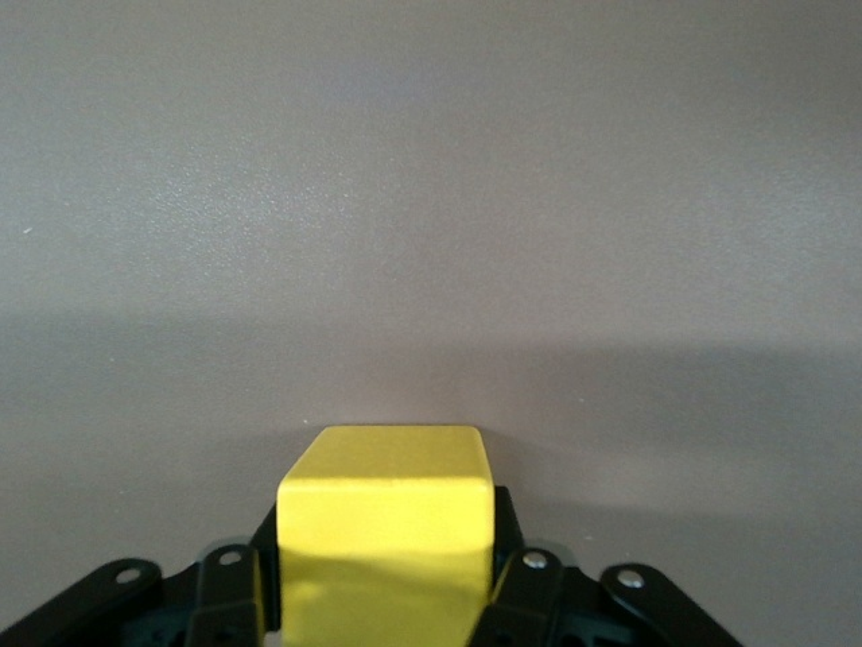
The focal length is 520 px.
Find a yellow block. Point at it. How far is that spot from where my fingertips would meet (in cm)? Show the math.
Where the fingertips would meet: at (399, 515), depth ≈ 16.4 cm
Yellow block: at (387, 506), depth ≈ 12.1 cm
Forward = object depth - fingertip depth = 12.1 - 16.4 = -4.3 cm
Right of the fingertips ≈ 0.0 cm
Down from the fingertips ≈ -1.8 cm
Distance = √(forward² + right² + down²) = √((-4.3)² + 0.0² + (-1.8)²) = 4.7 cm
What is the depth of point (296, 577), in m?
0.122
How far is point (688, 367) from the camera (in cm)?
15.6
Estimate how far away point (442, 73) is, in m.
0.155
